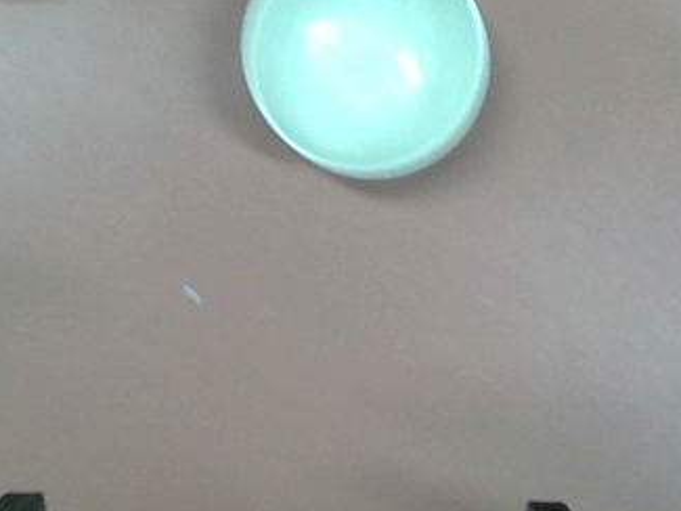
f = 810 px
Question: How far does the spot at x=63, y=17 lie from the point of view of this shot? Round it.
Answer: 49 cm

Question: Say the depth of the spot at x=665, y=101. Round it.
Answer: 52 cm

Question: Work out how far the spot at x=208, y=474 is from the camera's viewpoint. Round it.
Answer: 51 cm

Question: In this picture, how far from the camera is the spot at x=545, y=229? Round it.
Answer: 51 cm

